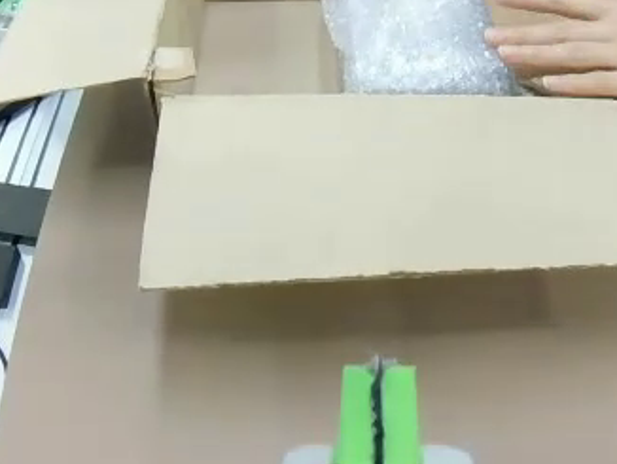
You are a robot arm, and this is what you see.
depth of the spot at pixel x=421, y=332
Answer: 15.7 inches.
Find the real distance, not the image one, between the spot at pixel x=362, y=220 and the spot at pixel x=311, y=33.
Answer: 12.2 inches.
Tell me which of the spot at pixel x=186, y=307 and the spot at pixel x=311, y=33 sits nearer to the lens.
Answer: The spot at pixel x=186, y=307.
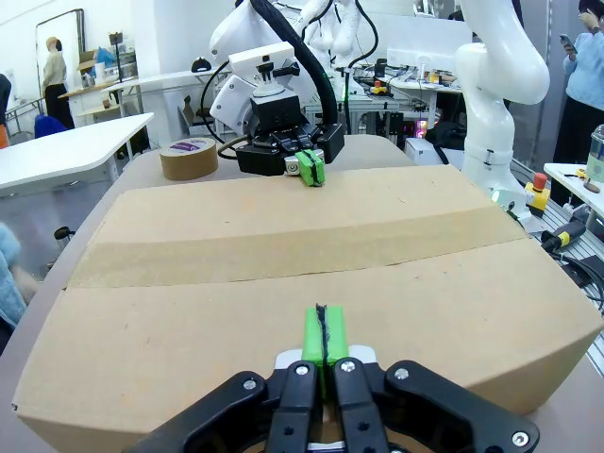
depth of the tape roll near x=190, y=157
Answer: 22.5 inches.
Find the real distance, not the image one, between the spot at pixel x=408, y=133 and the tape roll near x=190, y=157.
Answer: 79.4 inches.
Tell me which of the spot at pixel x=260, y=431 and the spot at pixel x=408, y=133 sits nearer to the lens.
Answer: The spot at pixel x=260, y=431.
